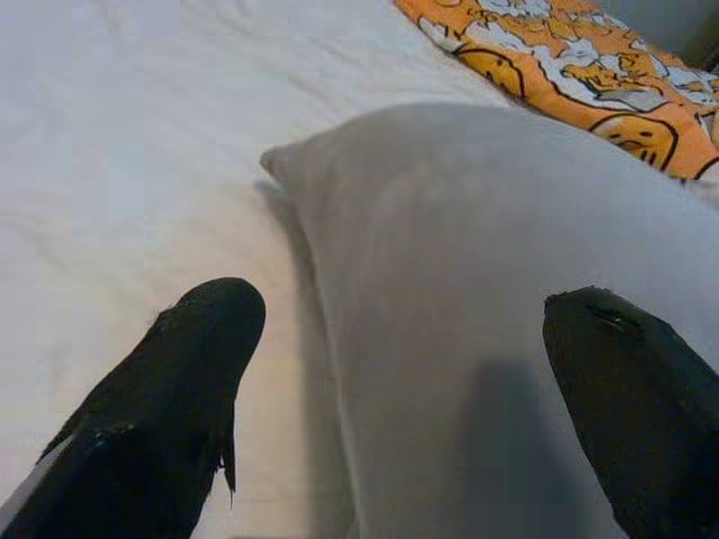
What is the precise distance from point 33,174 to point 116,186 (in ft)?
0.165

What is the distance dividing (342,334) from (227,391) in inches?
5.13

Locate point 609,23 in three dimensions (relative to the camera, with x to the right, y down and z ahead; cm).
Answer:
(64.5, -65.5, 120.5)

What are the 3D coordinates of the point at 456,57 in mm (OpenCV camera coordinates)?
(140, -324, 694)

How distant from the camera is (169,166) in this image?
354 millimetres

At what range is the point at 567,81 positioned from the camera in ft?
2.186

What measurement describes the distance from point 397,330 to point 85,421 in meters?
0.120

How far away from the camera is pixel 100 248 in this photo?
0.285 metres

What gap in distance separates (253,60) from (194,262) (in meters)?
0.313

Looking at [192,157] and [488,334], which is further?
[192,157]

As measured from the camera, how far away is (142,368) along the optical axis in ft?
0.221

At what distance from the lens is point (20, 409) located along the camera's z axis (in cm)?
21.2

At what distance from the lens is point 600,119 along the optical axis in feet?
2.088

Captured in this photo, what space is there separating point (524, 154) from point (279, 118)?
30.6 cm

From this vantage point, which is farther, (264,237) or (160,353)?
(264,237)

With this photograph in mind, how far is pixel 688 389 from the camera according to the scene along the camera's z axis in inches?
2.55

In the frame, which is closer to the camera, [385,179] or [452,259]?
[452,259]

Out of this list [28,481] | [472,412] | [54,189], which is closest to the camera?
[28,481]

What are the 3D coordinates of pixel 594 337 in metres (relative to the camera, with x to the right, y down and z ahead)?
(0.042, 0.012, 0.083)

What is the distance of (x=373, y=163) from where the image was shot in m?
0.245

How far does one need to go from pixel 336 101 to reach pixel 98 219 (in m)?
0.293

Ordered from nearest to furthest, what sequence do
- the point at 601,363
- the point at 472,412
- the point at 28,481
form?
1. the point at 28,481
2. the point at 601,363
3. the point at 472,412

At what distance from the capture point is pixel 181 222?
0.320m
